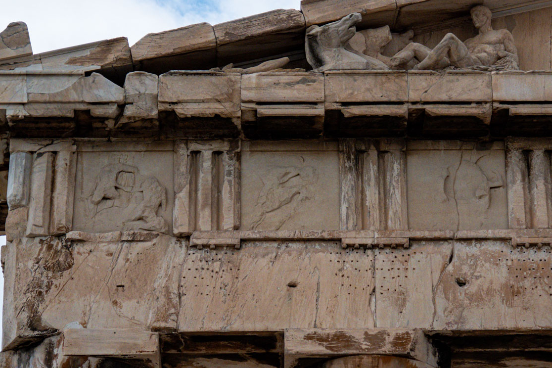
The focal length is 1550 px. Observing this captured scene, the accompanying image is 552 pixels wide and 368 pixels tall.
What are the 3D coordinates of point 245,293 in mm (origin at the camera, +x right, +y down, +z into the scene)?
(-281, 991, 14080)

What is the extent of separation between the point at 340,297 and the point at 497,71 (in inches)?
106

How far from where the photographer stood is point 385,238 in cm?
1425

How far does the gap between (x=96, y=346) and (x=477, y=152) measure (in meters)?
4.08

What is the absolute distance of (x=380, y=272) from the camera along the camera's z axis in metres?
14.2

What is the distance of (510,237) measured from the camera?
1429 cm

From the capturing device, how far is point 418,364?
1385cm

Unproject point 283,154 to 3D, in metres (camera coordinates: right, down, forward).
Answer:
(0.07, -0.29, 14.87)

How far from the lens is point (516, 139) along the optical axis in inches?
584

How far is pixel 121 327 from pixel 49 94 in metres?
2.34

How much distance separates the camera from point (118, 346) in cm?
1382

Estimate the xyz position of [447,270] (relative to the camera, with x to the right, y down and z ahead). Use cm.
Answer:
(158, 80, 1418)

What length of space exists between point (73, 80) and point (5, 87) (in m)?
0.64

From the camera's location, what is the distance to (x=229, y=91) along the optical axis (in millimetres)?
14567

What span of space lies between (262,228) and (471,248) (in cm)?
195

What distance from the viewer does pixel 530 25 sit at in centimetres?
1553

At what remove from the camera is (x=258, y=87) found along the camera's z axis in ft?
47.8

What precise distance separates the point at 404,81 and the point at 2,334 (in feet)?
14.4
